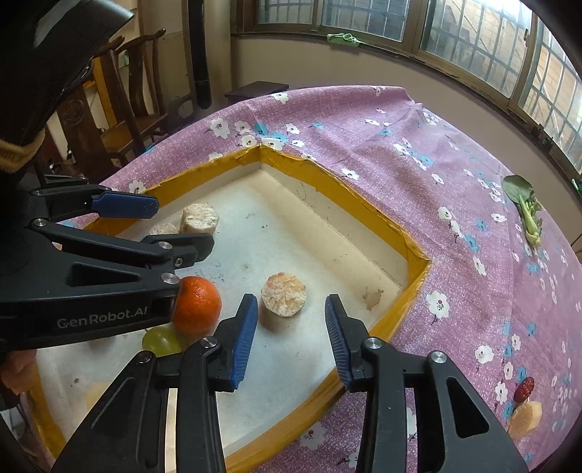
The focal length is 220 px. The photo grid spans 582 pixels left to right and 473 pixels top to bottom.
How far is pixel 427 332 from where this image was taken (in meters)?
0.137

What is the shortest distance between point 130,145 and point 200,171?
3.189ft

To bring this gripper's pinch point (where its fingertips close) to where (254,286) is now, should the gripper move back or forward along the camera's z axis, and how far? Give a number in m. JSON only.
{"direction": "forward", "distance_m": 0.024}

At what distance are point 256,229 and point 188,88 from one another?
200.0 centimetres

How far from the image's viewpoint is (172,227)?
0.157 meters

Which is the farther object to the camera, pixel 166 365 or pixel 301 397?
pixel 301 397

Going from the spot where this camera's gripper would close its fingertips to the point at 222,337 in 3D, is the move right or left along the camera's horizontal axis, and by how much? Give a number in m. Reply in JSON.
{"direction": "left", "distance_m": 0.028}

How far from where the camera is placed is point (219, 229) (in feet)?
0.588

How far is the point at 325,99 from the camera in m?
0.296

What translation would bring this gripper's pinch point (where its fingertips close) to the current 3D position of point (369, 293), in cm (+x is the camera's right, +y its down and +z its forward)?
(5.8, 0.0, 2.5)

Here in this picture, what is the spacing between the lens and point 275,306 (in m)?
0.135

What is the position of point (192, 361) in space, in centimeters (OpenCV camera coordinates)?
(-3.4, 4.1, 6.5)

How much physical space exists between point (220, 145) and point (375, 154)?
0.622 feet

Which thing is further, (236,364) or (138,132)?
(138,132)

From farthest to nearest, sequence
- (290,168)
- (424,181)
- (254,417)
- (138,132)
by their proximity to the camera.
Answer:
(138,132), (424,181), (290,168), (254,417)

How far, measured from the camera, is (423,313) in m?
0.146

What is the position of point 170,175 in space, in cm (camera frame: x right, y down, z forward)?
(-12.7, -7.2, 20.8)

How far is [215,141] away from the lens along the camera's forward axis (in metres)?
0.228

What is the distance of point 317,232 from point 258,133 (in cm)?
16.1

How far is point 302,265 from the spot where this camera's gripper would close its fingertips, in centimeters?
4.2

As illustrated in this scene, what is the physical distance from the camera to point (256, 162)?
0.214 meters

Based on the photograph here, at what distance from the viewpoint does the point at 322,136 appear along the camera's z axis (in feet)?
0.874

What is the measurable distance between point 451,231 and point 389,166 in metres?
0.109

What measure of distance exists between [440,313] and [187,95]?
6.977ft

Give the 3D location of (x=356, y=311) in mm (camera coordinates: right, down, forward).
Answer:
(47, 48, 146)

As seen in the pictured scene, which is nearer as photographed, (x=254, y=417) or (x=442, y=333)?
(x=254, y=417)

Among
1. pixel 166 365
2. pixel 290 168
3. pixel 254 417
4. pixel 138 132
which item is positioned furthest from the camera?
pixel 138 132
